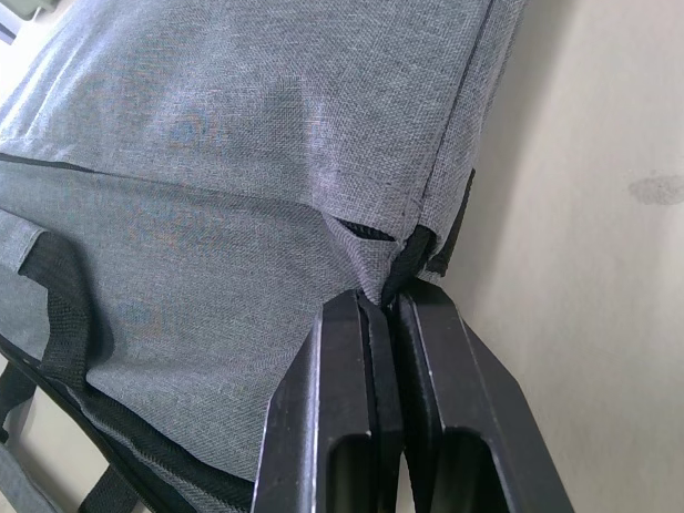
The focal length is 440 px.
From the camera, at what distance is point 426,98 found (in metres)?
0.093

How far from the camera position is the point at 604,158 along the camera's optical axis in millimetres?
109

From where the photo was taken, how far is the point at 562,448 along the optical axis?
0.305 feet

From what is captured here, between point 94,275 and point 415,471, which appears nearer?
point 415,471

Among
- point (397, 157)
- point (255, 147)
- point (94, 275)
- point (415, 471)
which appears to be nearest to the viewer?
point (415, 471)

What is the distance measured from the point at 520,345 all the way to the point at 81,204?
0.166 metres

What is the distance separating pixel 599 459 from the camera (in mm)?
89

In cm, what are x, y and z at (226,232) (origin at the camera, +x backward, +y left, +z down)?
(-12.2, 3.3, -0.7)

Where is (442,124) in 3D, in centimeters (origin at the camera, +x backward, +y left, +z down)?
(-9.1, -2.1, -2.8)

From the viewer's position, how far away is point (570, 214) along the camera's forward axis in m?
0.108

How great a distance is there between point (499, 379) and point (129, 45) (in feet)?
0.597

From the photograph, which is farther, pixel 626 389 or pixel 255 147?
pixel 255 147

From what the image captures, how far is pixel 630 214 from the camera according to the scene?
0.103m

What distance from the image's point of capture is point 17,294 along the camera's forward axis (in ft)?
0.614

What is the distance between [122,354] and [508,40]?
0.474 feet

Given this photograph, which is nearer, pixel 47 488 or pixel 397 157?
pixel 397 157

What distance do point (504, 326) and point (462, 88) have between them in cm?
5.7

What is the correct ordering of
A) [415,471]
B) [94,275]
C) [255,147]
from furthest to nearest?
1. [94,275]
2. [255,147]
3. [415,471]

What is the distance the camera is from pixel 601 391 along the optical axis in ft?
0.306

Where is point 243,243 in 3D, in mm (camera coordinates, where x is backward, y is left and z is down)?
(-119, 27, -4)

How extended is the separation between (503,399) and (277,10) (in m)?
0.119

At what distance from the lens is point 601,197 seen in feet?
0.350

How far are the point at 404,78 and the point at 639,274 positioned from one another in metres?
0.069
